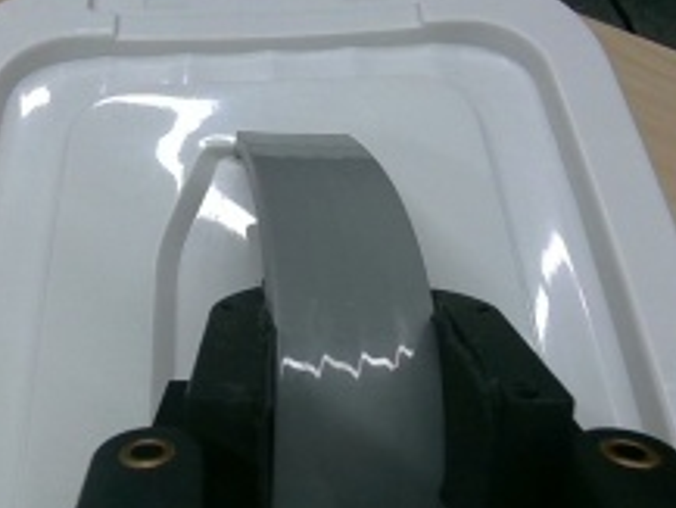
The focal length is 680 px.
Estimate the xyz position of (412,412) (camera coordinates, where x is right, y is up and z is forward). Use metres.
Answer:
(0.010, -0.021, 0.090)

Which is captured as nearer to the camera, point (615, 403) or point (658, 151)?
point (615, 403)

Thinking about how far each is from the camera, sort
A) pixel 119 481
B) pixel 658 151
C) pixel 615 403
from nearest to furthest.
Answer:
pixel 119 481, pixel 615 403, pixel 658 151

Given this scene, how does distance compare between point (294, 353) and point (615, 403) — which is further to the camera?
point (615, 403)

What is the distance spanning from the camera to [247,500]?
0.074 m

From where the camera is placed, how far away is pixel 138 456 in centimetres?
6.9

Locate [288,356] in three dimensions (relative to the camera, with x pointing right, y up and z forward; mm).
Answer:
(-7, -14, 89)

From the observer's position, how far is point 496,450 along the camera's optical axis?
0.248 feet

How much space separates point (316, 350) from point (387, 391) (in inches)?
0.43

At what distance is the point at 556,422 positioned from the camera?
0.248ft

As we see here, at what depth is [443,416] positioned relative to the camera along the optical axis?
3.56 inches

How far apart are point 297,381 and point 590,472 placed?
0.036 m

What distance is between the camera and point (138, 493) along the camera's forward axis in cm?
6.1

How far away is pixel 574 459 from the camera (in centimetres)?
7.2

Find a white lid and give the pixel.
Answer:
(23, 238)

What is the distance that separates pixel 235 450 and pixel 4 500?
0.387 ft

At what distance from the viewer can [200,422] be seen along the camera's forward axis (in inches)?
2.88

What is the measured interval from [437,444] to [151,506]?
0.139 ft
